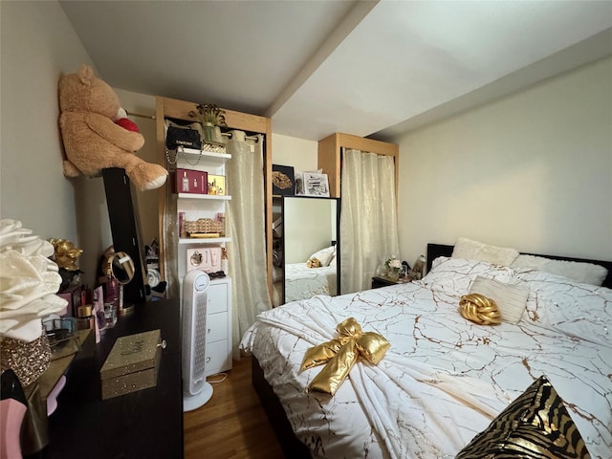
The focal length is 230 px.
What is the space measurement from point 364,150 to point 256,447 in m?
3.06

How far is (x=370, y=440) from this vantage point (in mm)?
806

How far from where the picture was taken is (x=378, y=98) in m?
2.01

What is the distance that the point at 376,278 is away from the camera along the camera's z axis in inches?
118

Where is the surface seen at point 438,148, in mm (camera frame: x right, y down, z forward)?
(1600, -976, 2801)

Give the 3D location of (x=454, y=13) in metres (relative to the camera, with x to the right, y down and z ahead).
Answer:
(0.75, -1.09, 1.17)

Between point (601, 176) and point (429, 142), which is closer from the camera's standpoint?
point (601, 176)

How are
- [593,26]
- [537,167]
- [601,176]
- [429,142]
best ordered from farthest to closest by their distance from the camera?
1. [429,142]
2. [537,167]
3. [601,176]
4. [593,26]

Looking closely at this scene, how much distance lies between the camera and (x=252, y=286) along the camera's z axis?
244cm

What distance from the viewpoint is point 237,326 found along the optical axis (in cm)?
229

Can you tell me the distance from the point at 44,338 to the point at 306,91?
203cm

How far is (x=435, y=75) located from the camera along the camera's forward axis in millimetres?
1695

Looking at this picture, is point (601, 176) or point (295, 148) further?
point (295, 148)

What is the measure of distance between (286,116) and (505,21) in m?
1.70

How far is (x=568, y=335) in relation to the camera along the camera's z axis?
144cm

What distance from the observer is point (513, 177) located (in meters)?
2.18

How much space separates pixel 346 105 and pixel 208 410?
2707 mm

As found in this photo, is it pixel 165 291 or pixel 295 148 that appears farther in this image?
pixel 295 148

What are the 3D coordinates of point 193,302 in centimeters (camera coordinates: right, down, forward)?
(-78, 50, 160)

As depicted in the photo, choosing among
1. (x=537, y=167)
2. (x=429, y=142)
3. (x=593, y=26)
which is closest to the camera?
(x=593, y=26)

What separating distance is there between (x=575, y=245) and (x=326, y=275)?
2216 millimetres

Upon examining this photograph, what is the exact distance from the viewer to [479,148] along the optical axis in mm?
2426

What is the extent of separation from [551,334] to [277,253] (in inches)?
89.7
